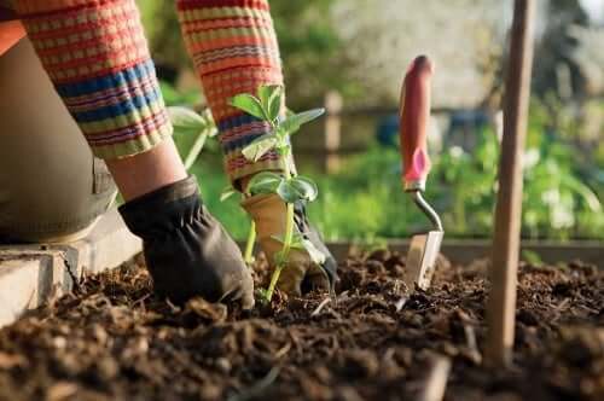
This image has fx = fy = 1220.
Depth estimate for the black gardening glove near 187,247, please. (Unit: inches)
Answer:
41.8 in or so.
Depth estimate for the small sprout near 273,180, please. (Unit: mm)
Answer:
1118 mm or so.
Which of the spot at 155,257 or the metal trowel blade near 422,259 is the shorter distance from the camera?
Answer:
The spot at 155,257, it seems.
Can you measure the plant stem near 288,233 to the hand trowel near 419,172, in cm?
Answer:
Around 15.9 cm.
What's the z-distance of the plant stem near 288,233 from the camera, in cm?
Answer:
114.4 cm from the camera.
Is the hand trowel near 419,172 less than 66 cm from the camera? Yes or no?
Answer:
no
